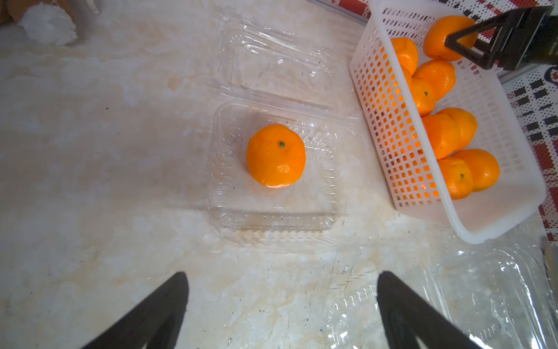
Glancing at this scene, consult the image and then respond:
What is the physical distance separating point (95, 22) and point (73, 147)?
150mm

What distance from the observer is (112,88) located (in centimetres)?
22.6

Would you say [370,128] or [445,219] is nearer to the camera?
[445,219]

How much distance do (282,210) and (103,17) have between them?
1.043 feet

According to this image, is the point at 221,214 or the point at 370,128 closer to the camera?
the point at 221,214

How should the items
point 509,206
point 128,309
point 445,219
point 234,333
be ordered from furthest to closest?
point 509,206
point 445,219
point 234,333
point 128,309

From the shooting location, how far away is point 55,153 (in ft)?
0.639

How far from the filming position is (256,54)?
0.310 m

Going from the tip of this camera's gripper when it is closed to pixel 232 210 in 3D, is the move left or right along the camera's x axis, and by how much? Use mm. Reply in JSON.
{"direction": "left", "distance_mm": 61}

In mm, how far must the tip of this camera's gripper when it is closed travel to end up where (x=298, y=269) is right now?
170

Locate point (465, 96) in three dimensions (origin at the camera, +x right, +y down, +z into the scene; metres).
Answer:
(0.351, -0.136, 0.374)

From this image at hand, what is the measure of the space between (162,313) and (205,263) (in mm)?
151

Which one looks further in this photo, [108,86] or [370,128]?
[370,128]

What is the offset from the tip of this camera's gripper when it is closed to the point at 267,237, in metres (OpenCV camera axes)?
(-0.018, 0.026, 0.152)

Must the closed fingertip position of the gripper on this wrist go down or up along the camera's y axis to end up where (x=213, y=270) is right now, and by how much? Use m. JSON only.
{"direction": "down", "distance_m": 0.052}

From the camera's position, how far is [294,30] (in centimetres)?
35.2

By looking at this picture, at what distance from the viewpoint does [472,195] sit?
35.4 cm

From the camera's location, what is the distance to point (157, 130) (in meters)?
0.233

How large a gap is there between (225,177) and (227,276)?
0.108m

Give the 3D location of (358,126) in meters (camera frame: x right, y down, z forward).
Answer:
(0.136, -0.077, 0.348)

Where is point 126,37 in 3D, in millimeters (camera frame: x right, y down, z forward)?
(-195, -159, 246)

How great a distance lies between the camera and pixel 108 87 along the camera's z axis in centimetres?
22.5

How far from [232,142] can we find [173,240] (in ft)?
0.417

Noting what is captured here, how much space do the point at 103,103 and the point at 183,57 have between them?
10.9 centimetres

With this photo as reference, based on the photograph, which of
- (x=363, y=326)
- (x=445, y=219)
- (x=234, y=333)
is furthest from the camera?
(x=363, y=326)

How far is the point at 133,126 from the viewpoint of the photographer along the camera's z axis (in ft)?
0.738

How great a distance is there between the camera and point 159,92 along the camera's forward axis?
0.244m
